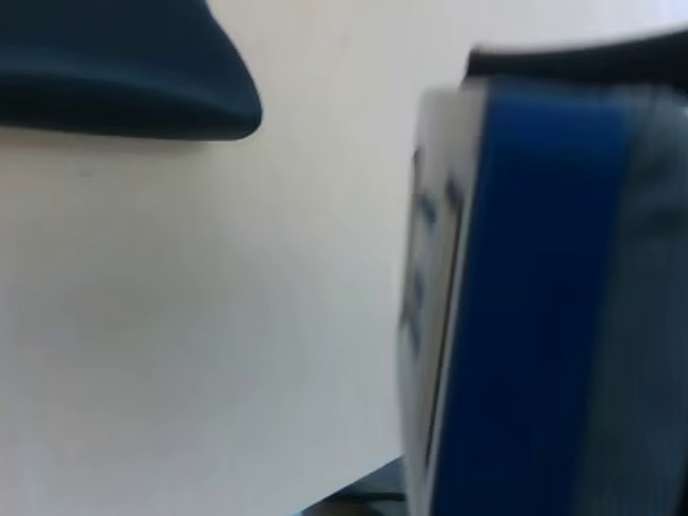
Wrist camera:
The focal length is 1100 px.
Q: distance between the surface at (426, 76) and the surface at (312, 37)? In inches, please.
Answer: 3.1 in
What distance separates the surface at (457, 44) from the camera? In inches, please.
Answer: 22.3 in
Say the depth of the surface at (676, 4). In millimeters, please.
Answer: 729 mm
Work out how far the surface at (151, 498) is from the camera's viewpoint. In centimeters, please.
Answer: 43.4 cm
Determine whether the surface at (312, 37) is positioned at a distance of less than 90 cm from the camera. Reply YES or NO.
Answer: YES
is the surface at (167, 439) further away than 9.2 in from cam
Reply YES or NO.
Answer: YES
